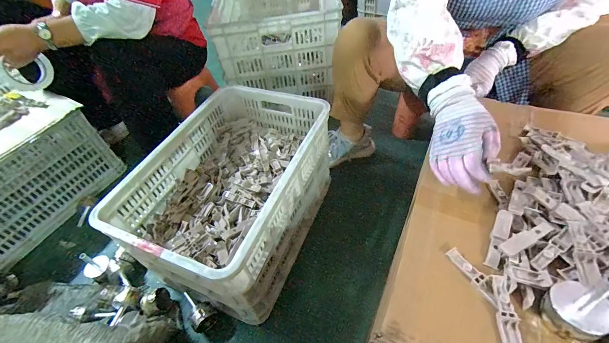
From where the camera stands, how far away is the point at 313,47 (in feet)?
3.546

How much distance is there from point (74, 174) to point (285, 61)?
86.9cm

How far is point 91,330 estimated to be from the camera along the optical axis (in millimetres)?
631

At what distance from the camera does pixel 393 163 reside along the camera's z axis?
0.977 m

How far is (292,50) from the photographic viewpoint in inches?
42.53

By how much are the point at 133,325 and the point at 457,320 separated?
26.58 inches

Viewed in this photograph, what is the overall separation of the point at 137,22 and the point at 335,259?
90.4 cm

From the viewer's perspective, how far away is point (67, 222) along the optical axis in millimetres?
1054

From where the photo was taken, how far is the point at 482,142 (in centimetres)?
45.5

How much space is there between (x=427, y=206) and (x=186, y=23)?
1.059m

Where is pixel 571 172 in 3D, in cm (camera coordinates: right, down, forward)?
(45.3, 0.2, 50.1)

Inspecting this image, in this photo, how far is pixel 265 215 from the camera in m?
0.574

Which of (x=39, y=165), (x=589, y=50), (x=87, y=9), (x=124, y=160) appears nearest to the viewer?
(x=589, y=50)

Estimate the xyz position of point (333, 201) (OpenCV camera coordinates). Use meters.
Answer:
(0.095, 0.096, 0.951)

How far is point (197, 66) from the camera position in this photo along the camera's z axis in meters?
1.238

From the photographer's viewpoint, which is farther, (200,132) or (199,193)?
(200,132)

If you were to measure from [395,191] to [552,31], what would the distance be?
52.9cm

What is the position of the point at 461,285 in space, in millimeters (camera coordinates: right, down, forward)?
(219, 159, 413)

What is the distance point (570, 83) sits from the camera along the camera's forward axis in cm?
67.9

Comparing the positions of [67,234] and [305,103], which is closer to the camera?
[305,103]

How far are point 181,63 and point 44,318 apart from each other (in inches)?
36.63

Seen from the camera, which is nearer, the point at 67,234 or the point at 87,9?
the point at 87,9

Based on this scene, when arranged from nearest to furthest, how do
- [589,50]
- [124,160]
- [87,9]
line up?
1. [589,50]
2. [87,9]
3. [124,160]
